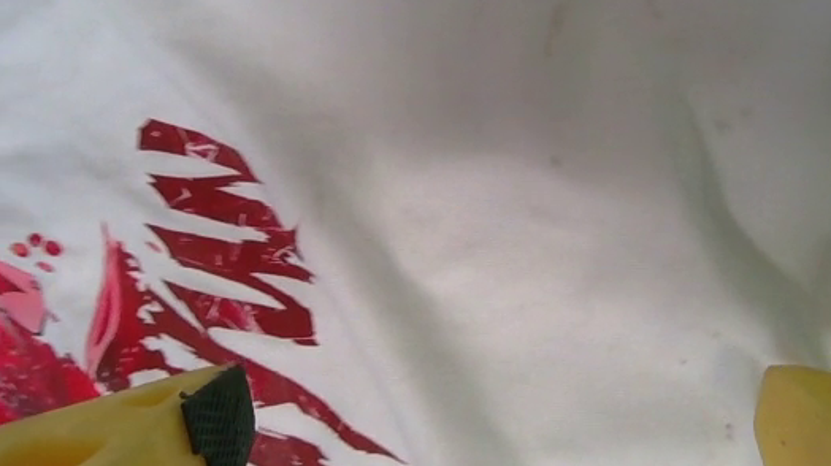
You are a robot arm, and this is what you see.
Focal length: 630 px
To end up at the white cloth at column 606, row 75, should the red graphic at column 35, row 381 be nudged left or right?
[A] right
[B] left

[A] right

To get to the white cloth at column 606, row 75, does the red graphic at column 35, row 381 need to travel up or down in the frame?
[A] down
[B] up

[B] up

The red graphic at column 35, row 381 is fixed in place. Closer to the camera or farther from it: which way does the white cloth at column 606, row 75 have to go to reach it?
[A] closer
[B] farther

[B] farther

